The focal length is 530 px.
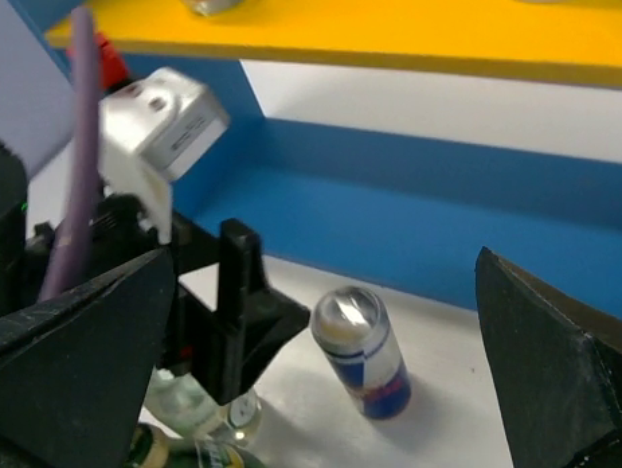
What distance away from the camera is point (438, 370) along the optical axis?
45.7cm

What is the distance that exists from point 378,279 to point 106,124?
0.341 meters

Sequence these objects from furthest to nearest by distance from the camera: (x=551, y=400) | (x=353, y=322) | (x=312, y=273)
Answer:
1. (x=312, y=273)
2. (x=353, y=322)
3. (x=551, y=400)

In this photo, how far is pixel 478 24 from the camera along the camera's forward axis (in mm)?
285

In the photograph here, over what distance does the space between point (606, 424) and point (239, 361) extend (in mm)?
221

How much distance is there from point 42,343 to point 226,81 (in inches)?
23.36

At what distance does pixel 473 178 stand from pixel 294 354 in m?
0.264

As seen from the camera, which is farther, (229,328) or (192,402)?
(192,402)

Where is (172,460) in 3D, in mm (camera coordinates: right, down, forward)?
(-80, 131, 320)

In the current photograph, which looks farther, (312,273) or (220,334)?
(312,273)

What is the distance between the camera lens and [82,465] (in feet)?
0.347

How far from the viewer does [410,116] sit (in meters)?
0.662

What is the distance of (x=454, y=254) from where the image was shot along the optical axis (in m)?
0.512

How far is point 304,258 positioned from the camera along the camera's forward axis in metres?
0.564

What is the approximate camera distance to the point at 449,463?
1.349 ft

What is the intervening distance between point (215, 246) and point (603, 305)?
32.6 cm

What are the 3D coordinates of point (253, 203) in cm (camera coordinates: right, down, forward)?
(-6.8, -3.7, 63.5)

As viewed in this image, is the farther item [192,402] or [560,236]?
[560,236]

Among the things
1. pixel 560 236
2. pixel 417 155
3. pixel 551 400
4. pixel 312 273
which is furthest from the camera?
pixel 417 155

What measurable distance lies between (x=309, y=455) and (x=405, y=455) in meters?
0.079

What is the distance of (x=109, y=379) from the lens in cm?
11.5

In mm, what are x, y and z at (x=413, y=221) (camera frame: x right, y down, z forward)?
(107, -14, 551)

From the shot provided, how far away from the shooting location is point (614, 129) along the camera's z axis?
1.820 feet
